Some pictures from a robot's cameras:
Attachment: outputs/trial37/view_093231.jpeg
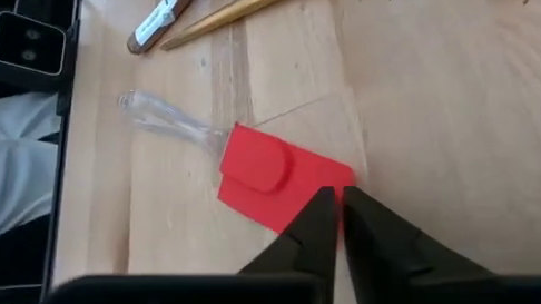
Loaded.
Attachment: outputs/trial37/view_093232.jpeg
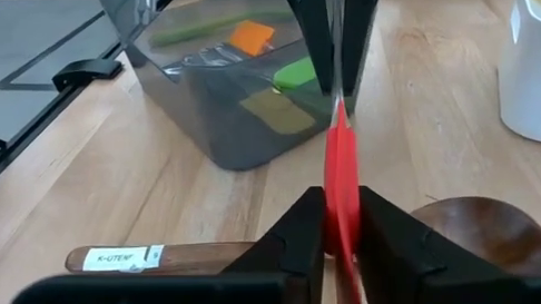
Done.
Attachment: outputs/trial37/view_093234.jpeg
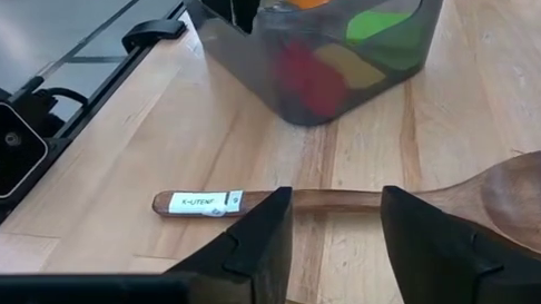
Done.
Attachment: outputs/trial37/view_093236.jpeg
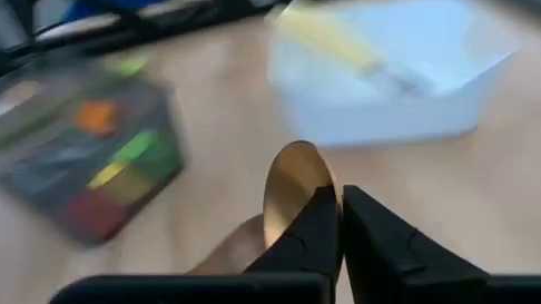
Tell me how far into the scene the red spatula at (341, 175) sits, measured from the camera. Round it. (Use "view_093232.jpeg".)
It's 4 inches away.

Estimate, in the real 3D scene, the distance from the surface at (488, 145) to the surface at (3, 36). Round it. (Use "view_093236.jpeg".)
25 inches

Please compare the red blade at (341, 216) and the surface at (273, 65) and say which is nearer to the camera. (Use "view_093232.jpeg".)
It looks like the red blade at (341, 216) is nearer.

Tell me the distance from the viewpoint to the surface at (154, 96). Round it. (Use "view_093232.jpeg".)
It's 12 inches away.

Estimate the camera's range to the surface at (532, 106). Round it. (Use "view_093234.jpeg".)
8 inches.

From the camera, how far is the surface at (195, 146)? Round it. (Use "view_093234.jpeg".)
About 9 inches from the camera.

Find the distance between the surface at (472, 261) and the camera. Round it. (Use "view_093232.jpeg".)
2 inches.

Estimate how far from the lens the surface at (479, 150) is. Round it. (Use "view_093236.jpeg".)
It's about 12 inches away.

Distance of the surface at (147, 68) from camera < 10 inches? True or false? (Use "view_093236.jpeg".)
False.

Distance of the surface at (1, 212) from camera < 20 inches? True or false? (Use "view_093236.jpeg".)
True.

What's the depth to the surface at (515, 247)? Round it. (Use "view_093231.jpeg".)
Close to 2 inches.

